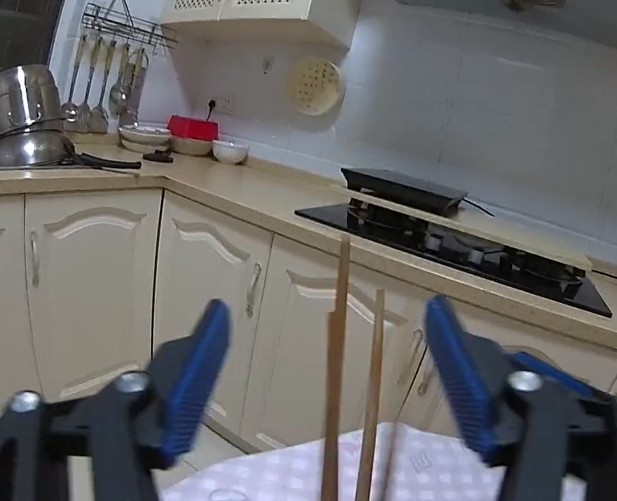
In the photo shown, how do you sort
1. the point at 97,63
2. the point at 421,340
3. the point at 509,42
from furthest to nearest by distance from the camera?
1. the point at 97,63
2. the point at 509,42
3. the point at 421,340

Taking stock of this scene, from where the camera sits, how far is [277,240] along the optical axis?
881mm

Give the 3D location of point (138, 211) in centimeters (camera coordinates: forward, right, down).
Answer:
(100.9, -47.3, -9.8)

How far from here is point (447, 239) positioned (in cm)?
84.2

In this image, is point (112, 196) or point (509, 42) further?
point (509, 42)

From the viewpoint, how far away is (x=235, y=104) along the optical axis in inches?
62.31

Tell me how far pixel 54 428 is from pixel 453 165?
1.276m

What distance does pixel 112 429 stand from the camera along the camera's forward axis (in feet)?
0.215

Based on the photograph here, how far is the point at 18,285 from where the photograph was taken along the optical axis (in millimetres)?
740

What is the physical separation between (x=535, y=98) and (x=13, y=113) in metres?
1.538

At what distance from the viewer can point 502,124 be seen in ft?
3.540

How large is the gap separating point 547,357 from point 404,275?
1.085ft

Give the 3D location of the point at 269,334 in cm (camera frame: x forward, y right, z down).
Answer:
(94.1, -9.6, 20.7)

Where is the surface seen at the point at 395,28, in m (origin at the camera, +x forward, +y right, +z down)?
(1.184, 0.303, -0.776)

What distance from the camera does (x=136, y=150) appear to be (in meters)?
1.315

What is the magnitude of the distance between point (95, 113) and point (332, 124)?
92.5cm

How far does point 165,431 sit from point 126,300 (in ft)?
3.722

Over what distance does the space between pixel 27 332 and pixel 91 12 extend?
1.122 m

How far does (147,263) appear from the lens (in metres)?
1.100

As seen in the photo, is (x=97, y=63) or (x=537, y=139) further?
(x=97, y=63)

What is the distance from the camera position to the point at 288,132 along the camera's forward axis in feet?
4.835

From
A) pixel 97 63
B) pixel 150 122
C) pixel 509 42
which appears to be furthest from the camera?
pixel 150 122

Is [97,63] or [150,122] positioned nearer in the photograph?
[97,63]
